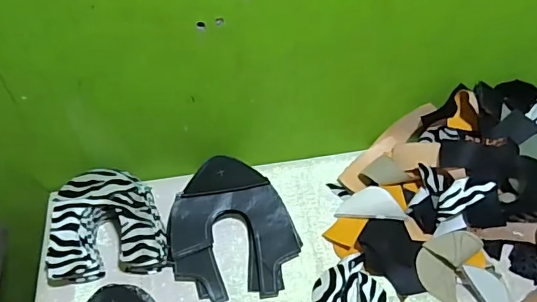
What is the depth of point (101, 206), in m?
0.704
